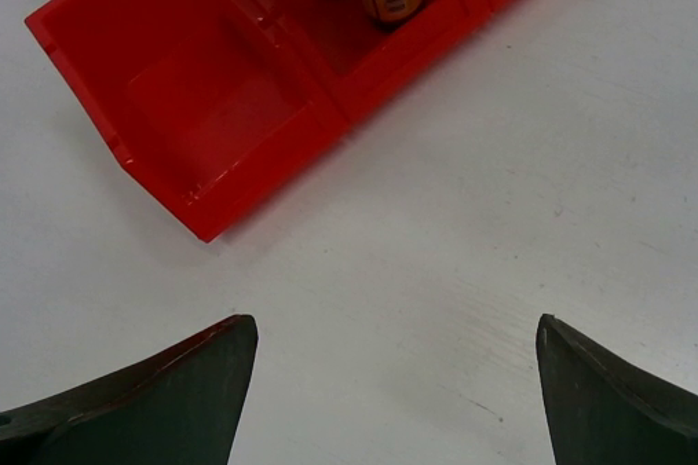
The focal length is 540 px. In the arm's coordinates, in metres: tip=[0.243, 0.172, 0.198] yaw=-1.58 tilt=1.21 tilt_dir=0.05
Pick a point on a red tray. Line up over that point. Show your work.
Red tray: pixel (216, 74)
Going straight down, the gripper lands at: (454, 392)
Offset right in the picture ≈ -0.174 m
Offset up in the picture ≈ 0.233 m
Picture right, in the arm's axes = (cos(yaw), sin(yaw)) = (cos(-1.58), sin(-1.58)) = (-0.009, -1.000)
Picture up, in the arm's axes = (-sin(yaw), cos(yaw)) = (1.000, -0.009)
Move = offset right * picture right + offset up * picture up = -0.174 * (-0.009, -1.000) + 0.233 * (1.000, -0.009) = (0.235, 0.172) m
Goal = tip + move = (0.243, 0.172) + (0.235, 0.172) = (0.478, 0.344) m
Length of the move = sqrt(0.235^2 + 0.172^2) = 0.291 m
Lined up before moving (within 0.02 m)? 0.291 >= 0.02, so no
